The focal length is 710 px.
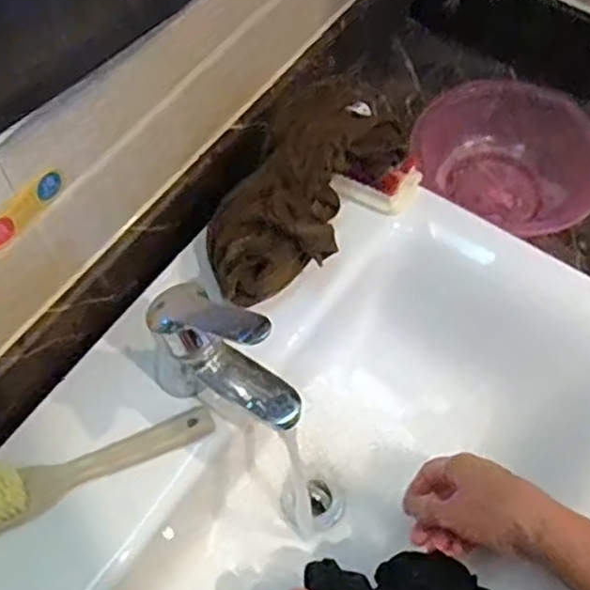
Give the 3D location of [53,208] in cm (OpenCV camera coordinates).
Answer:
(-18.4, -6.6, 54.5)

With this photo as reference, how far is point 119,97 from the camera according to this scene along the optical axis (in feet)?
1.803

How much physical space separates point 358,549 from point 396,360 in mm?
176

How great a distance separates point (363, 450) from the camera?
0.664m

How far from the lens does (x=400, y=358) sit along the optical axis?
26.51 inches

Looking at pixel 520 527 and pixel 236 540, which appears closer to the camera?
pixel 520 527

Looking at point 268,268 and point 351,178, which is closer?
point 268,268

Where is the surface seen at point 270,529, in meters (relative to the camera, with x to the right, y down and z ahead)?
(-0.022, 0.208, 0.628)

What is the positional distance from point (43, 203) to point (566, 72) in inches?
24.34

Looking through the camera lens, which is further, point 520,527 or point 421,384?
point 421,384

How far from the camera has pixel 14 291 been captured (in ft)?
1.828

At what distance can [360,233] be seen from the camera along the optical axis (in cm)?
65.3

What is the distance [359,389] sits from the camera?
2.198 feet

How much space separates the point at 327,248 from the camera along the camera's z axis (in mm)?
574

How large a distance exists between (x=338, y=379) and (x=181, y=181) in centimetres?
23.7

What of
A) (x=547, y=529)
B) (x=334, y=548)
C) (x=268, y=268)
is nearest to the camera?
(x=547, y=529)

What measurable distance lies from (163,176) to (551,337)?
0.382 m

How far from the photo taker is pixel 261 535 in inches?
24.57

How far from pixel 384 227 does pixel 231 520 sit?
295mm

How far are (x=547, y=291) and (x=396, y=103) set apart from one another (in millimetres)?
321

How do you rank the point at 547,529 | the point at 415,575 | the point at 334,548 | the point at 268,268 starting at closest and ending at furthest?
the point at 547,529, the point at 415,575, the point at 268,268, the point at 334,548

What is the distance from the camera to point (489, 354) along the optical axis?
2.182 ft

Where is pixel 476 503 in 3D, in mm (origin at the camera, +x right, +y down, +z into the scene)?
(128, 146, 497)
